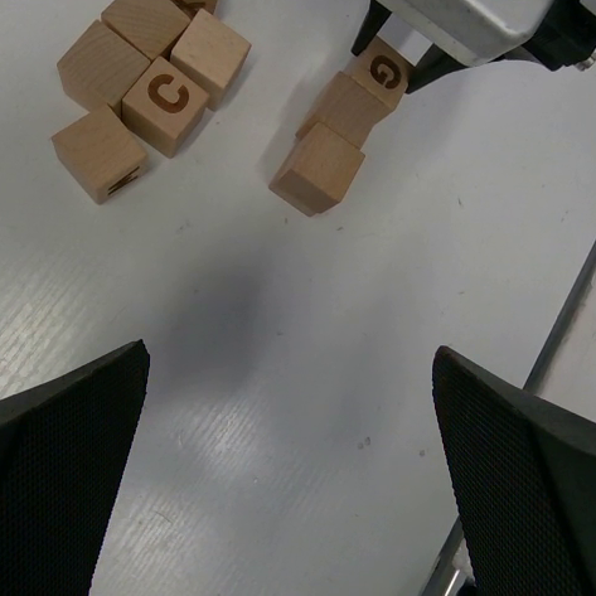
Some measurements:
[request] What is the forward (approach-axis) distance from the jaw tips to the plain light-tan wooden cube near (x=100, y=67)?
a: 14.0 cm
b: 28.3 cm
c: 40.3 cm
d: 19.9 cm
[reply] a
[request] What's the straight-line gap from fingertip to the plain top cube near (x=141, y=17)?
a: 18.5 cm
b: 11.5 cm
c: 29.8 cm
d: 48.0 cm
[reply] a
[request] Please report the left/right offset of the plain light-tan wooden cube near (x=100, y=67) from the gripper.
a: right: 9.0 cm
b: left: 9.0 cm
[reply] b
